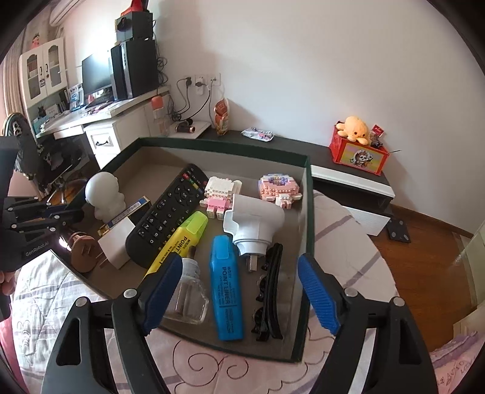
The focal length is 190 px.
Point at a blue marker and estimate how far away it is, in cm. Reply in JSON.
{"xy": [226, 291], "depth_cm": 15.0}
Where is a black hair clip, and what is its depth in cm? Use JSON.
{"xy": [270, 291], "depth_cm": 15.0}
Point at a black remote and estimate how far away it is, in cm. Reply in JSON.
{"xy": [170, 215], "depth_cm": 19.8}
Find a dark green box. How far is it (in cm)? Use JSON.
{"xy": [308, 212], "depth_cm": 17.9}
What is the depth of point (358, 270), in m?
0.173
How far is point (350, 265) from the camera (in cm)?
17.9
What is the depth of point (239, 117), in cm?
110.9
